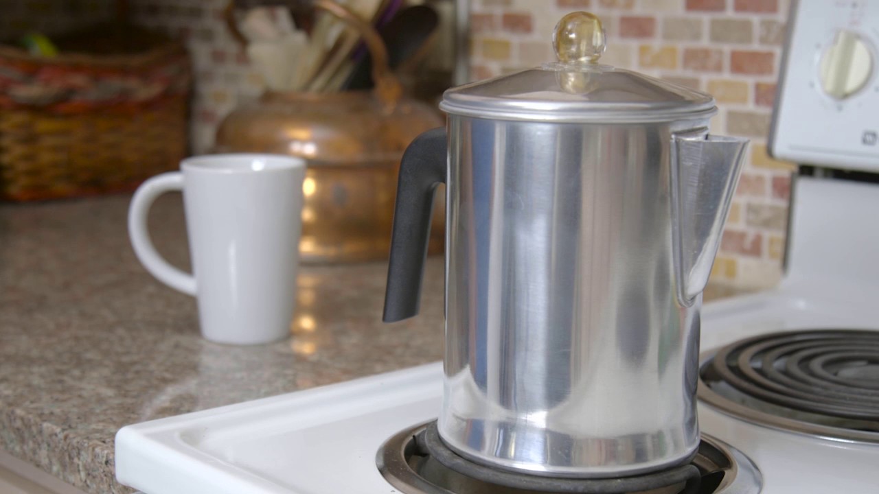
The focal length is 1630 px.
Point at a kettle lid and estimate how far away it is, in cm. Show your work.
Position in the image: (577, 86)
Edges: (450, 89), (711, 97)
Apparent size = √((711 − 450)² + (97 − 89)²) = 261 px
Real size ≈ 12.4 cm
Depth = focal length × real size / apparent size = 1630 × 12.4 / 261 = 77.4 cm
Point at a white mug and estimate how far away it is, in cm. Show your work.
Position in the image: (232, 241)
Edges: (213, 156), (253, 344)
Apparent size = √((253 − 213)² + (344 − 156)²) = 192 px
Real size ≈ 13.2 cm
Depth = focal length × real size / apparent size = 1630 × 13.2 / 192 = 112.1 cm
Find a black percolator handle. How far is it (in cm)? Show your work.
Position in the image: (414, 222)
Edges: (395, 321), (432, 129)
Apparent size = √((432 − 395)² + (321 − 129)²) = 196 px
Real size ≈ 10.2 cm
Depth = focal length × real size / apparent size = 1630 × 10.2 / 196 = 84.8 cm
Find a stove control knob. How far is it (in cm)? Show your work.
Position in the image: (846, 65)
Edges: (837, 99), (854, 33)
Apparent size = √((854 − 837)² + (99 − 33)²) = 68 px
Real size ≈ 4.8 cm
Depth = focal length × real size / apparent size = 1630 × 4.8 / 68 = 115.1 cm
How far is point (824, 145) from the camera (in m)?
1.165
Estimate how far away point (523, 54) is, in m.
1.489
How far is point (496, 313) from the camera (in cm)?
79.5
